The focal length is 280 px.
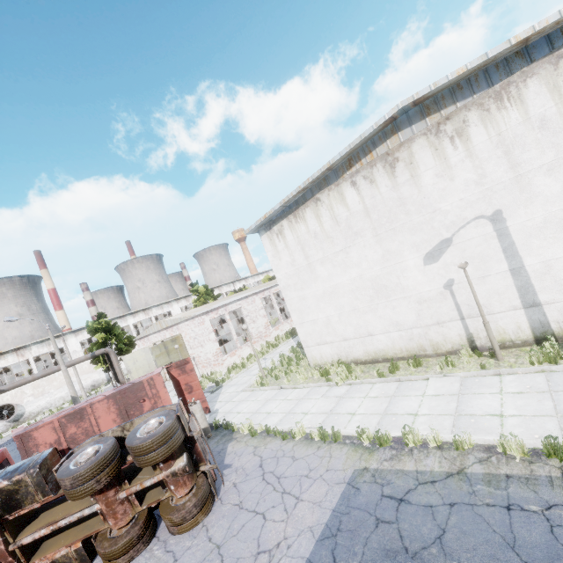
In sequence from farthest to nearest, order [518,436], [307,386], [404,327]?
[307,386] > [404,327] > [518,436]

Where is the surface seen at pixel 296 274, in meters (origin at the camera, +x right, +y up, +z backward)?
(0.73, 0.33, -14.09)

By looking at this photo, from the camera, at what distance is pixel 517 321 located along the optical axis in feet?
30.3

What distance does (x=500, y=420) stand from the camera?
21.7 feet

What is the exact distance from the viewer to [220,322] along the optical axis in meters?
38.1

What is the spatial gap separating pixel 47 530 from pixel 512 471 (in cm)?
1036

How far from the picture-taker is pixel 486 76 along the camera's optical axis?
8352mm

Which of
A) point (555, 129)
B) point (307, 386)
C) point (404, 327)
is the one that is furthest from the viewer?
point (307, 386)

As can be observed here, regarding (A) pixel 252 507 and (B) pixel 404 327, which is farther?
(B) pixel 404 327

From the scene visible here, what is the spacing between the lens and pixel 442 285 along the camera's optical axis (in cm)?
1031

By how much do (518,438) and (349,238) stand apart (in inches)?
328

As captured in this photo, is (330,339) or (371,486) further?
(330,339)

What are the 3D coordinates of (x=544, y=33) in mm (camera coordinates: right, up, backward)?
(6923, 6529, -7422)

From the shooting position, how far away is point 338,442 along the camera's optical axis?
815 cm

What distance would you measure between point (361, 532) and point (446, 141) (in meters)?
10.9

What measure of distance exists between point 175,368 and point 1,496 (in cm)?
797

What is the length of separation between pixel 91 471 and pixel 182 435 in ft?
6.50

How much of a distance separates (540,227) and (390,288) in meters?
4.88

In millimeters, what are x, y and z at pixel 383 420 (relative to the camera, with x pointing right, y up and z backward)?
(3000, -4117, -8312)

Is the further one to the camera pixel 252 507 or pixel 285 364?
pixel 285 364

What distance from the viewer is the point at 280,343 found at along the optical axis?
81.5 ft

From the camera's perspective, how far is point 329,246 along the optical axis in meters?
12.7

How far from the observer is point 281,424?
10445 millimetres
